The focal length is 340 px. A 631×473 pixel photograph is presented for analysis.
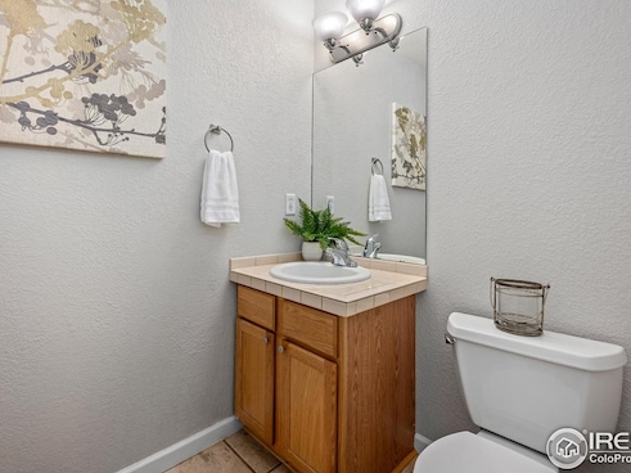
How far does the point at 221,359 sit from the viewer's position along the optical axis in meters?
1.62

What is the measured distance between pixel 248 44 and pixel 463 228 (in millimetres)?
1324

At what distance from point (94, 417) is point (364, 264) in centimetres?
132

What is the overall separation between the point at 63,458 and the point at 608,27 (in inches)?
91.1

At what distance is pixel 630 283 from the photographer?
1112 mm

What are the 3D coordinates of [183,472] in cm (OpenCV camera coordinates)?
(-56, 97, 144)

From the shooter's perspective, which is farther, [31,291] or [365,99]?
[365,99]

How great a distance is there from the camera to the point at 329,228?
1.83 metres

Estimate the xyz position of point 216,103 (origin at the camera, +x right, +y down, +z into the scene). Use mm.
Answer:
(-461, -619, 1510)

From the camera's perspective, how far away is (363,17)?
1580mm

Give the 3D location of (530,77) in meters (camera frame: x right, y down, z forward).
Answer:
(0.76, -0.57, 1.25)

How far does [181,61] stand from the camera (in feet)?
4.54

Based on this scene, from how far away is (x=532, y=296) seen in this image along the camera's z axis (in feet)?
3.83

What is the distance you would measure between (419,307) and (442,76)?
3.31 ft

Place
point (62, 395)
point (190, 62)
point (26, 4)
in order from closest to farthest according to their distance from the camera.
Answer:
1. point (26, 4)
2. point (62, 395)
3. point (190, 62)

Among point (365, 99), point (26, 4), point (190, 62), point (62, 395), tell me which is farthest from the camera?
point (365, 99)

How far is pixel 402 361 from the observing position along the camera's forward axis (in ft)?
4.86

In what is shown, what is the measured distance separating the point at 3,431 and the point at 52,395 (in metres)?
0.15

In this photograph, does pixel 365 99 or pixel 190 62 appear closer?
pixel 190 62

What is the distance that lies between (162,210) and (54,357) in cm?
64

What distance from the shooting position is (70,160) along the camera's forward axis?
1122mm

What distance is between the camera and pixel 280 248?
185 cm

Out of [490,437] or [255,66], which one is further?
[255,66]
